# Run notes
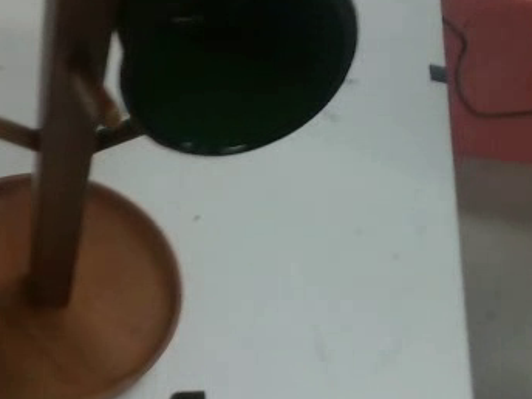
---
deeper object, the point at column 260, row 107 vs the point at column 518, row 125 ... the point at column 518, row 125
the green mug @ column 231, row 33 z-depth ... 411 millimeters
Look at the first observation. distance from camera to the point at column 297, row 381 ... 544 millimeters
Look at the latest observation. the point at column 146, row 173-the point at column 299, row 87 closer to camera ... the point at column 299, row 87
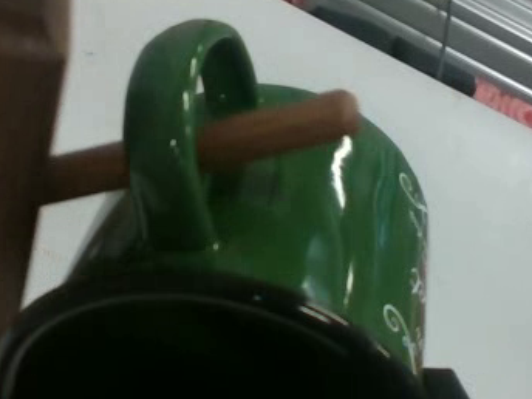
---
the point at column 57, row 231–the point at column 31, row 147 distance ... 360 millimeters
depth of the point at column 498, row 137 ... 679 millimeters
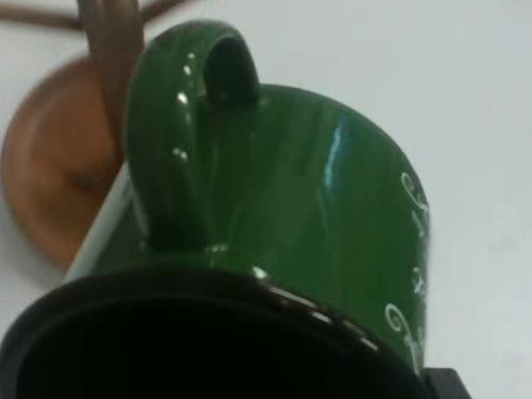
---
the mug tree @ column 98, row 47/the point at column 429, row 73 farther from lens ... the point at column 429, row 73
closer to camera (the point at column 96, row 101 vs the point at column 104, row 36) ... the point at column 104, row 36
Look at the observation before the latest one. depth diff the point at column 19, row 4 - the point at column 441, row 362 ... -394 millimeters
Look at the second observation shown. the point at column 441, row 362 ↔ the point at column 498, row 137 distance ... 207 millimeters
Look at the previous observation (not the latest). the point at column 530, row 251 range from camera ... 617 millimeters
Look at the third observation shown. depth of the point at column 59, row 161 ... 511 millimeters
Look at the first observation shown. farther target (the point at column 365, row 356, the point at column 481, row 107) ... the point at column 481, row 107
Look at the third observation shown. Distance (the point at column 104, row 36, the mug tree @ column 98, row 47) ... 9 millimeters
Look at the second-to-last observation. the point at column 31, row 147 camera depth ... 164 millimeters
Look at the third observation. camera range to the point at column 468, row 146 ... 539 millimeters
